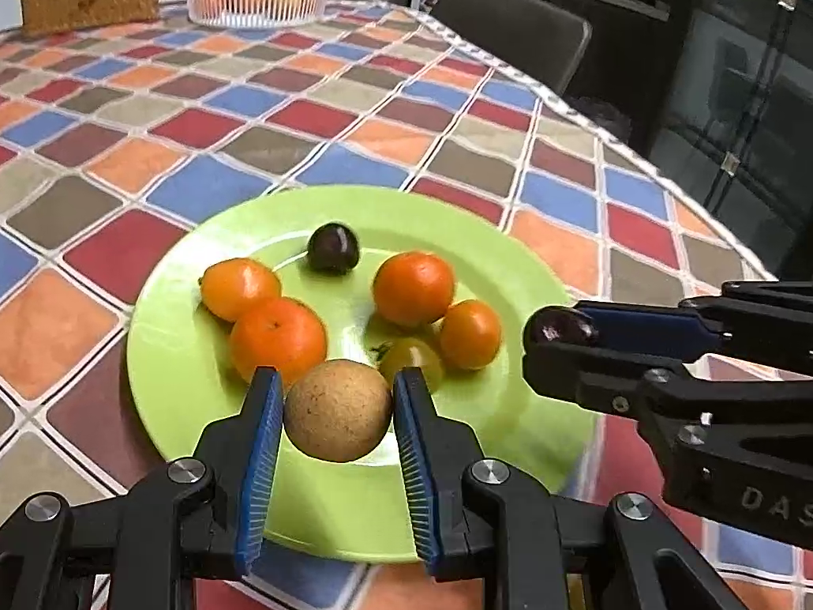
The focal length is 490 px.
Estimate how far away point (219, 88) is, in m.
0.471
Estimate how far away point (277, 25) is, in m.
0.702
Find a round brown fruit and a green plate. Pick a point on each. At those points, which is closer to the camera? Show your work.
Round brown fruit: at (340, 403), depth ≈ 10.8 cm
Green plate: at (331, 510), depth ≈ 15.1 cm
Comparison: 10.8 < 15.1
Answer: round brown fruit
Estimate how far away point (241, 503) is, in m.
0.072
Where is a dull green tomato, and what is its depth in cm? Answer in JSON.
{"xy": [406, 353], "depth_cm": 19.3}
